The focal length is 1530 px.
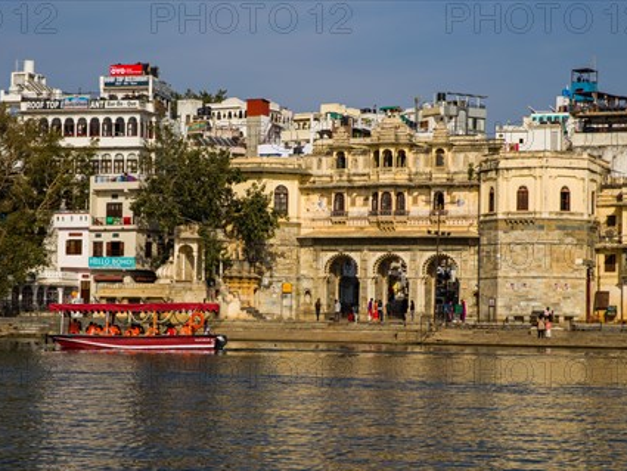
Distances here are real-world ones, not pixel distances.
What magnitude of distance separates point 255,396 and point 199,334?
19.0 metres

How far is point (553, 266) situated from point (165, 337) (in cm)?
2090

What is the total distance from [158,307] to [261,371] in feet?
39.7

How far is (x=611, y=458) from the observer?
118ft

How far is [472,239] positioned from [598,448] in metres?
42.4

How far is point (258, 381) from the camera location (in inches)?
2062

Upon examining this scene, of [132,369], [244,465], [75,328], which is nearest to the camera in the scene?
[244,465]

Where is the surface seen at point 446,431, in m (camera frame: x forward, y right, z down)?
(40.01, 3.47, 5.14)

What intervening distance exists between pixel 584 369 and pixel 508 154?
68.7 ft

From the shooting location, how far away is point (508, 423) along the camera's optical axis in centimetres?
4188

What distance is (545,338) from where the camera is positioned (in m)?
70.0

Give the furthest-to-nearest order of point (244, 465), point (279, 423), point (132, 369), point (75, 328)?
1. point (75, 328)
2. point (132, 369)
3. point (279, 423)
4. point (244, 465)

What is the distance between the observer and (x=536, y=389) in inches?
2007

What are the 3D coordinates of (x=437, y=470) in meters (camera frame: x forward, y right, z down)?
(34.04, 2.76, 5.22)

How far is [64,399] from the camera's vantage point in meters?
46.1

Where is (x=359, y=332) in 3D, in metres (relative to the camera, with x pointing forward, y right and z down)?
(74.16, 2.22, 4.73)

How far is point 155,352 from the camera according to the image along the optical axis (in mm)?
66984

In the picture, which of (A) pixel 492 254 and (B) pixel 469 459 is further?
(A) pixel 492 254

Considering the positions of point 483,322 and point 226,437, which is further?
point 483,322

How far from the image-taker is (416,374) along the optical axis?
2210 inches

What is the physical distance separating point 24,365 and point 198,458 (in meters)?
24.9

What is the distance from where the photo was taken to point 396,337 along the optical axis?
7305 centimetres

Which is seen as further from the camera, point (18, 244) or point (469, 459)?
point (18, 244)
